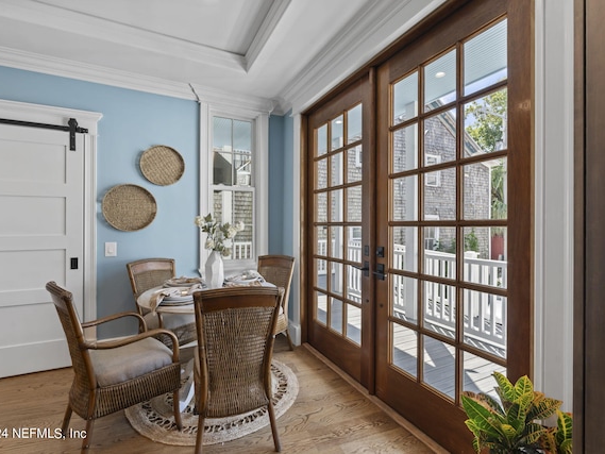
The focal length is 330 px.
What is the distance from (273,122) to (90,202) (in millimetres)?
1974

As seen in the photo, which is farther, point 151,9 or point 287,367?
point 287,367

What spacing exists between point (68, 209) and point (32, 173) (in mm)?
374

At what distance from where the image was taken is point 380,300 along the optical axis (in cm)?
222

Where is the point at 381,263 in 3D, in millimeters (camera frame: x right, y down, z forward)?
(539, 247, 2213)

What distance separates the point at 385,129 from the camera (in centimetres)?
216

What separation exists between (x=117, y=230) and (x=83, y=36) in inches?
60.2

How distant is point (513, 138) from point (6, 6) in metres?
3.13

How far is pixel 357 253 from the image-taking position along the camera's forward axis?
2.56 m

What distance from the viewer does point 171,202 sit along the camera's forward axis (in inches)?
126

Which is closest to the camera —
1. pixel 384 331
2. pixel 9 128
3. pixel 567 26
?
pixel 567 26

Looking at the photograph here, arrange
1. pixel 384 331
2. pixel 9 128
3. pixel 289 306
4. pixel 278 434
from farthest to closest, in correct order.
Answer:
1. pixel 289 306
2. pixel 9 128
3. pixel 384 331
4. pixel 278 434

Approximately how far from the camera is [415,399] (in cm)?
190

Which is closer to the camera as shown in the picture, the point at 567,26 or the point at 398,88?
the point at 567,26

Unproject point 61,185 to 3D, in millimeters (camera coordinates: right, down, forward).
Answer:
(-2024, -348, 2782)

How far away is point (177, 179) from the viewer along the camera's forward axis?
320 cm

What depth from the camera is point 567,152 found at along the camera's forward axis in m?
1.11

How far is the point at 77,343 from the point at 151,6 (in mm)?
2159

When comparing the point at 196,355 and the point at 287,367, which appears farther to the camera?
the point at 287,367

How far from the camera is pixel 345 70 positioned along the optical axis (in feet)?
7.88

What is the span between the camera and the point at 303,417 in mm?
2051

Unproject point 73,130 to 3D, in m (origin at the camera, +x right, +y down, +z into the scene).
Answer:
(-1.93, -0.82, 2.80)

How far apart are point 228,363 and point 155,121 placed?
249 centimetres
